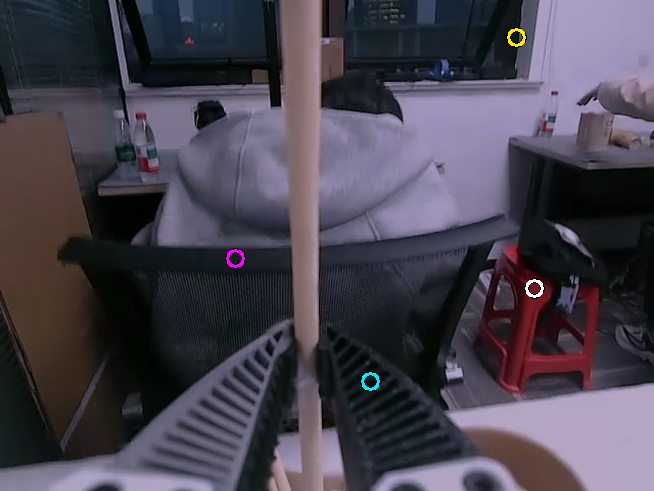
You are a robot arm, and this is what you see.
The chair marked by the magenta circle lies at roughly 0.49 m from the camera.
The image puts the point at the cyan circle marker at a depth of 0.10 m.
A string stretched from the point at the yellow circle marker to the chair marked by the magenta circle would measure 2.04 m.
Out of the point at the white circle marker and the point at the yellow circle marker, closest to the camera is the point at the white circle marker.
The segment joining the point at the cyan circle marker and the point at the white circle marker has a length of 1.37 m.
